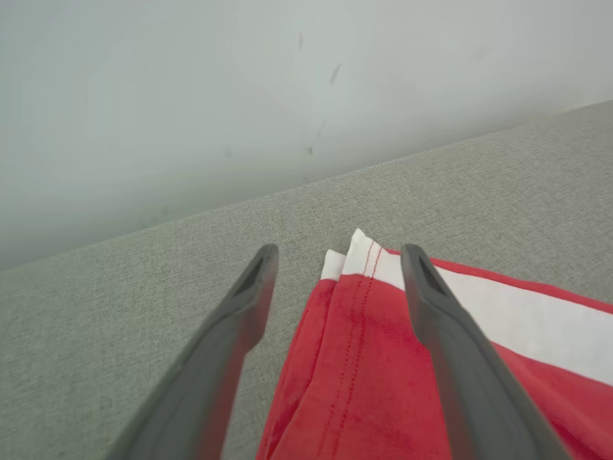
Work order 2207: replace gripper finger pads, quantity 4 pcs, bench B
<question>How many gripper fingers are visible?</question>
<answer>Two gripper fingers are visible.</answer>
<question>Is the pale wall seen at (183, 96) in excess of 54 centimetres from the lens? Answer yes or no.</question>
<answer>No.</answer>
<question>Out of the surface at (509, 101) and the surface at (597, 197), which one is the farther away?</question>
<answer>The surface at (509, 101).</answer>
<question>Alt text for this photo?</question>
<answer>Two dark gripper fingers reach over a folded red and white cloth on a grey surface.</answer>
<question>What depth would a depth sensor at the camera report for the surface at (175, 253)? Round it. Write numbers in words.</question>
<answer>Twenty centimetres.</answer>
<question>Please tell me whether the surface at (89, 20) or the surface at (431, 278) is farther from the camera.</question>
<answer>The surface at (89, 20).</answer>
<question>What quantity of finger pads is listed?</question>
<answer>4 pcs</answer>
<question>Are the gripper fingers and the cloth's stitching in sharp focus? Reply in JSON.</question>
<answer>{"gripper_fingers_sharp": false, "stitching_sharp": true}</answer>
